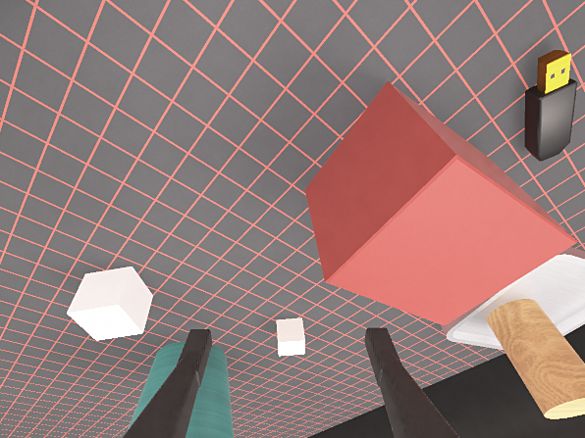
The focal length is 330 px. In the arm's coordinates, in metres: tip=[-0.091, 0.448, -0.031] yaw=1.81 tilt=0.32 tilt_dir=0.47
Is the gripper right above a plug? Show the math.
Plug: pixel (550, 107)
Going straight down, the gripper lands at: (279, 243)
Gap right in the picture ~ 0.109 m
Gap up in the picture ~ 0.076 m
Picture right, in the arm's axes = (cos(yaw), sin(yaw)) = (cos(1.81), sin(1.81)) = (-0.237, 0.972)
Picture up, in the arm's axes = (-sin(yaw), cos(yaw)) = (-0.972, -0.237)
Move = gap right * picture right + gap up * picture up = 0.109 * (-0.237, 0.972) + 0.076 * (-0.972, -0.237) = (-0.100, 0.088) m
Target = tip + move = (-0.091, 0.448) + (-0.100, 0.088) = (-0.191, 0.536) m
Distance to move = sqrt((-0.100)**2 + 0.088**2) = 0.133 m
Lined up (within 0.02 m)? 0.133 >= 0.02, so no
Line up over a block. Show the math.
Block: pixel (291, 336)
Going straight down, the gripper lands at: (279, 243)
Gap right in the picture ~ 0.005 m
Gap up in the picture ~ -0.075 m
Picture right, in the arm's axes = (cos(yaw), sin(yaw)) = (cos(1.81), sin(1.81)) = (-0.237, 0.972)
Picture up, in the arm's axes = (-sin(yaw), cos(yaw)) = (-0.972, -0.237)
Move = gap right * picture right + gap up * picture up = 0.005 * (-0.237, 0.972) + (-0.075) * (-0.972, -0.237) = (0.072, 0.023) m
Target = tip + move = (-0.091, 0.448) + (0.072, 0.023) = (-0.019, 0.471) m
Distance to move = sqrt(0.072**2 + 0.023**2) = 0.076 m
Already lined up (within 0.02 m)? 0.076 >= 0.02, so no
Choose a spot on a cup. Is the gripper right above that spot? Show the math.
Cup: pixel (203, 433)
Going straight down, the gripper lands at: (279, 243)
Gap right in the picture ~ -0.054 m
Gap up in the picture ~ -0.095 m
Picture right, in the arm's axes = (cos(yaw), sin(yaw)) = (cos(1.81), sin(1.81)) = (-0.237, 0.972)
Picture up, in the arm's axes = (-sin(yaw), cos(yaw)) = (-0.972, -0.237)
Move = gap right * picture right + gap up * picture up = -0.054 * (-0.237, 0.972) + (-0.095) * (-0.972, -0.237) = (0.105, -0.030) m
Target = tip + move = (-0.091, 0.448) + (0.105, -0.030) = (0.014, 0.418) m
Distance to move = sqrt(0.105**2 + (-0.030)**2) = 0.109 m
Lined up (within 0.02 m)? 0.109 >= 0.02, so no
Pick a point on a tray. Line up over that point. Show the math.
Tray: pixel (556, 295)
Going straight down, the gripper lands at: (279, 243)
Gap right in the picture ~ 0.200 m
Gap up in the picture ~ -0.066 m
Picture right, in the arm's axes = (cos(yaw), sin(yaw)) = (cos(1.81), sin(1.81)) = (-0.237, 0.972)
Picture up, in the arm's axes = (-sin(yaw), cos(yaw)) = (-0.972, -0.237)
Move = gap right * picture right + gap up * picture up = 0.200 * (-0.237, 0.972) + (-0.066) * (-0.972, -0.237) = (0.017, 0.210) m
Target = tip + move = (-0.091, 0.448) + (0.017, 0.210) = (-0.074, 0.658) m
Distance to move = sqrt(0.017**2 + 0.210**2) = 0.211 m
Already lined up (within 0.02 m)? 0.211 >= 0.02, so no
